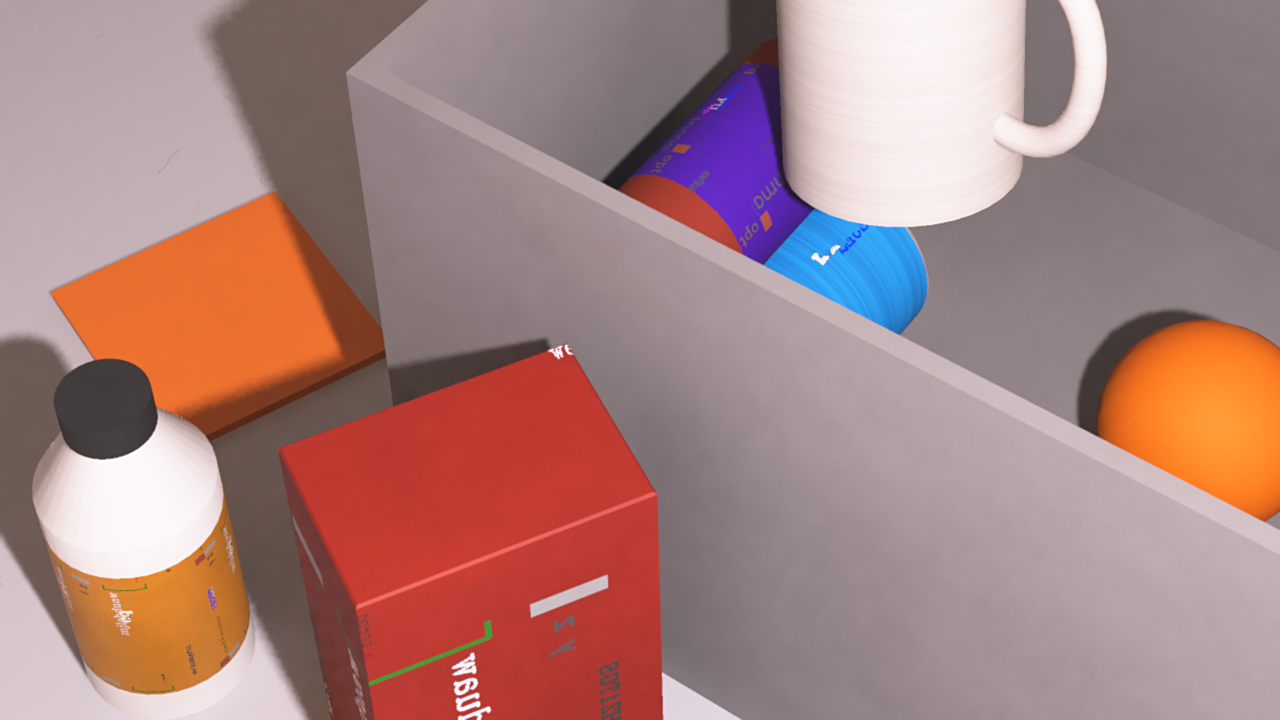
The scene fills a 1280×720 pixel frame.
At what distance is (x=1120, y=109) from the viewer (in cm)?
104.0

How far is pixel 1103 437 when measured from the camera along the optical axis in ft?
3.039

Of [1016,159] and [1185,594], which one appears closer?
[1185,594]

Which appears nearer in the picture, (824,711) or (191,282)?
(824,711)

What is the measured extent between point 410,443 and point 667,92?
24.5cm

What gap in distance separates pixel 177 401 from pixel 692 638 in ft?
0.754

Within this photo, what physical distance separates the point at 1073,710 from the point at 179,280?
1.376ft

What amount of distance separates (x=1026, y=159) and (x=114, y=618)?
1.364 feet

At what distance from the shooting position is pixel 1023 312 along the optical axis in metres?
1.019

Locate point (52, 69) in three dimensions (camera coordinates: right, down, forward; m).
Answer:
(-0.245, -0.121, 1.122)

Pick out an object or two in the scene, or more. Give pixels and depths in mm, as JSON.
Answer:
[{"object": "tile", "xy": [227, 317], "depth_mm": 1024}]

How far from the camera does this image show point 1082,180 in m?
1.064

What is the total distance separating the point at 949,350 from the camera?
1.008 m

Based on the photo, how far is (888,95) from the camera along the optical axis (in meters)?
0.833

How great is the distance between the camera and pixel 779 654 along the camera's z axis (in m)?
0.863

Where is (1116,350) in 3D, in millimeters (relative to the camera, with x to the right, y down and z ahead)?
(178, -4, 1006)

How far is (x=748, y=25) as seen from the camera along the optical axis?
3.268 ft

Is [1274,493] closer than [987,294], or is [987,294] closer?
[1274,493]
